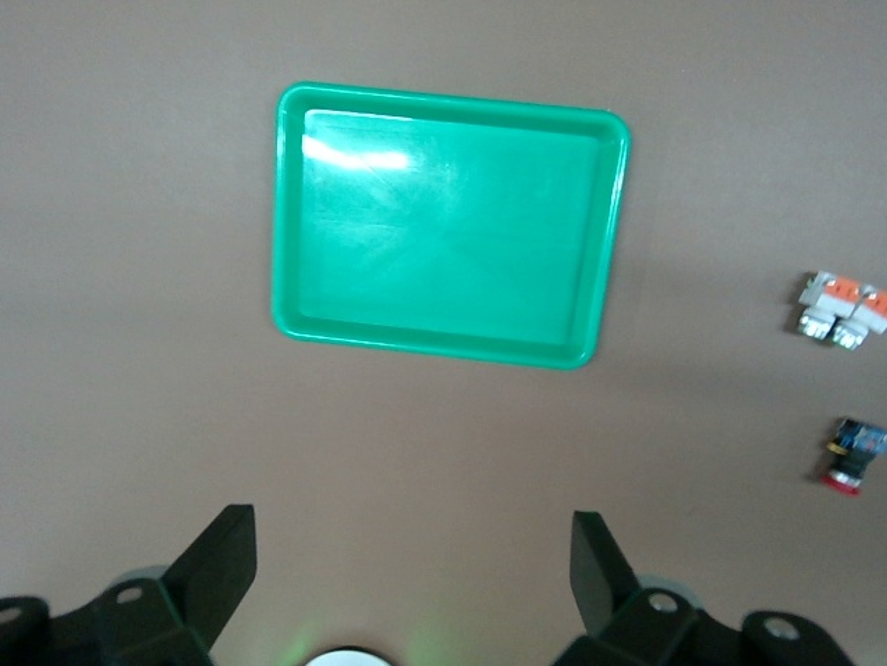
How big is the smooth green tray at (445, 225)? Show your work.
True span: about 33.7 cm
Edges: (276, 210), (612, 242)
Span in pixels = sqrt((612 - 276)^2 + (242 - 210)^2) = 338 px
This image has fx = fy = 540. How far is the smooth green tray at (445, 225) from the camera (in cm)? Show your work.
Distance from the camera = focal length * true span / span in pixels = 540 * 33.7 / 338 = 53.8 cm
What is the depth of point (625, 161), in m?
0.510
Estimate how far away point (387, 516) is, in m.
0.641
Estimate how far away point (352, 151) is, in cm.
53.9
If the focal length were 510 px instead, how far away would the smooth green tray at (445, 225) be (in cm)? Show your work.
Distance from the camera = focal length * true span / span in pixels = 510 * 33.7 / 338 = 50.8 cm
